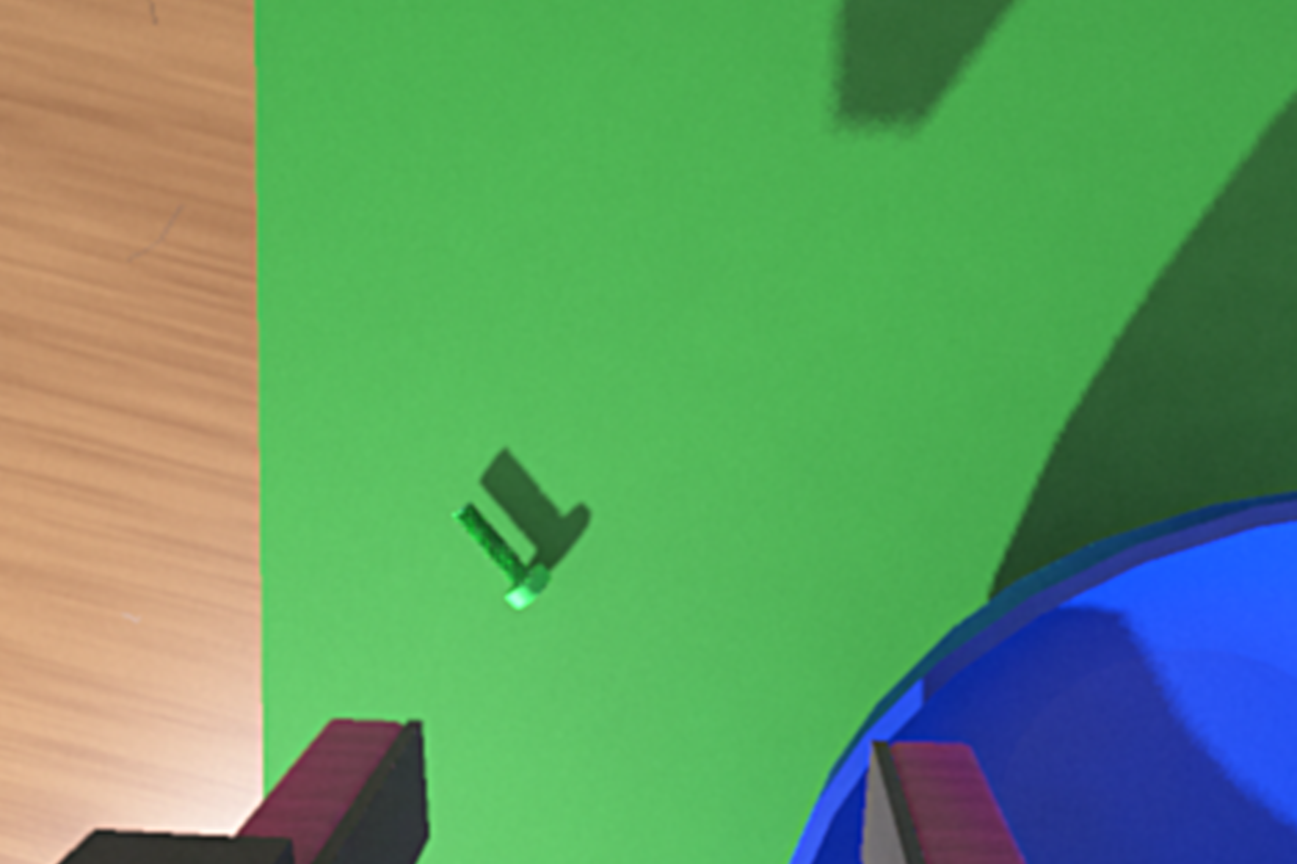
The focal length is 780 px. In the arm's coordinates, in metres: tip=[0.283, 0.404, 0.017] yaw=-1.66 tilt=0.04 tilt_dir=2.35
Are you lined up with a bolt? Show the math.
Bolt: pixel (503, 556)
Going straight down, the gripper lands at: (680, 597)
Error right in the picture ≈ -0.036 m
Error up in the picture ≈ 0.011 m
Picture right, in the arm's axes = (cos(yaw), sin(yaw)) = (cos(-1.66), sin(-1.66)) = (-0.089, -0.996)
Picture up, in the arm's axes = (-sin(yaw), cos(yaw)) = (0.996, -0.089)
Move = error right · picture right + error up · picture up = -0.036 · (-0.089, -0.996) + 0.011 · (0.996, -0.089) = (0.014, 0.035) m
New position = tip + move = (0.283, 0.404) + (0.014, 0.035) = (0.297, 0.439) m
Length of the move = √(0.014² + 0.035²) = 0.038 m
Lined up (within 0.02 m)? 0.038 ≥ 0.02, so no
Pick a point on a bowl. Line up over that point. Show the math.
Bowl: pixel (1265, 774)
Going straight down, the gripper lands at: (680, 597)
Error right in the picture ≈ 0.122 m
Error up in the picture ≈ -0.031 m
Picture right, in the arm's axes = (cos(yaw), sin(yaw)) = (cos(-1.66), sin(-1.66)) = (-0.089, -0.996)
Picture up, in the arm's axes = (-sin(yaw), cos(yaw)) = (0.996, -0.089)
Move = error right · picture right + error up · picture up = 0.122 · (-0.089, -0.996) + (-0.031) · (0.996, -0.089) = (-0.042, -0.119) m
New position = tip + move = (0.283, 0.404) + (-0.042, -0.119) = (0.241, 0.285) m
Length of the move = √((-0.042)² + (-0.119)²) = 0.126 m
Lined up before moving (within 0.02 m)? 0.126 ≥ 0.02, so no
